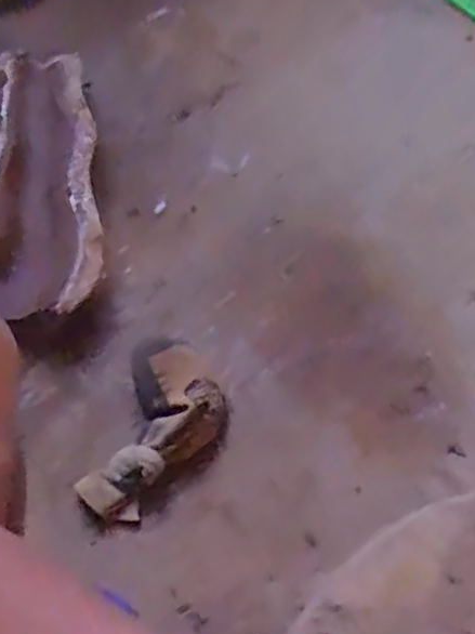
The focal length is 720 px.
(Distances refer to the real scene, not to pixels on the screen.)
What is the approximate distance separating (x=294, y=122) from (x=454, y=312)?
0.31 metres

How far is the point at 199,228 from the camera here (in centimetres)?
85.5

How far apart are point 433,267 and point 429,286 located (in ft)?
0.09

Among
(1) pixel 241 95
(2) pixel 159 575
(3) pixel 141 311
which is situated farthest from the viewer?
(1) pixel 241 95

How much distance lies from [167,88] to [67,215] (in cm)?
21.9

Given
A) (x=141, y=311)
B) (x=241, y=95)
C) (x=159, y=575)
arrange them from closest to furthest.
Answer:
(x=159, y=575), (x=141, y=311), (x=241, y=95)

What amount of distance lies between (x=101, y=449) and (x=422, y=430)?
13.48 inches

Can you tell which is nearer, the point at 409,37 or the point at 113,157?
the point at 113,157

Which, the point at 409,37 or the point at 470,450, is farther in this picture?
the point at 409,37

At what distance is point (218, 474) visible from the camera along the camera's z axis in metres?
0.76

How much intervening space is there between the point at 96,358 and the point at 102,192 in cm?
19.5

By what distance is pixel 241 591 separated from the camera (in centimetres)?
71.7

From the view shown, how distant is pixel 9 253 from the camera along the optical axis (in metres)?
0.74

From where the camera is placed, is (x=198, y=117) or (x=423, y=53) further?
(x=423, y=53)

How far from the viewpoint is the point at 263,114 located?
35.71 inches

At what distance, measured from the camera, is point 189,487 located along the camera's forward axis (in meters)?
0.75

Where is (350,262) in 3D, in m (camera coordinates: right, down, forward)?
(0.136, -0.067, 0.875)

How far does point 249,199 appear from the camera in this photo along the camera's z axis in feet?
2.86

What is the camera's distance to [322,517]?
0.75m

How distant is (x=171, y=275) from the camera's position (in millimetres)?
831

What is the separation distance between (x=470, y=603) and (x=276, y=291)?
0.45m

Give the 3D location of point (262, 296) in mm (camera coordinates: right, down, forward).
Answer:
(29, -24, 840)

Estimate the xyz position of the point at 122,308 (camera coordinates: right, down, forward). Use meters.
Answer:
(-0.129, -0.009, 0.803)
